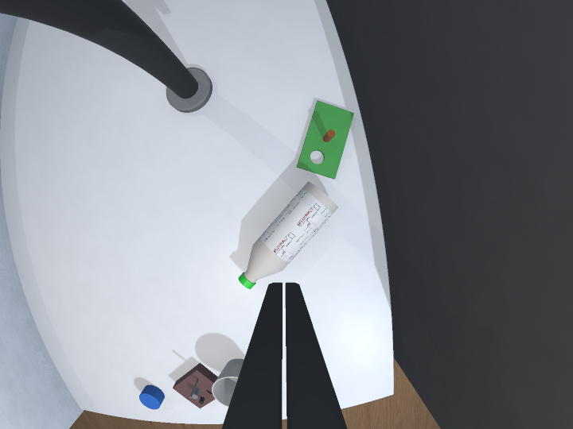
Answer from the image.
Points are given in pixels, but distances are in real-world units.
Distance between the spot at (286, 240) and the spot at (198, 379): 37.6 cm
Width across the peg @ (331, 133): 1.3 cm
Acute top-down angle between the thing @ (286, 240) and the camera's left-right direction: 49 deg
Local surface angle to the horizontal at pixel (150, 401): 1 deg
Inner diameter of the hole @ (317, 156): 2.6 cm
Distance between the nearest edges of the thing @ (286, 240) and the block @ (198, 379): 24.0 cm
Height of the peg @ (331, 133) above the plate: 4.6 cm
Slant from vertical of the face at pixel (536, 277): 0 deg
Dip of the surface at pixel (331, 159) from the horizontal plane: 0 deg
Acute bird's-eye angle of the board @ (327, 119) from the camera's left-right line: 73 deg
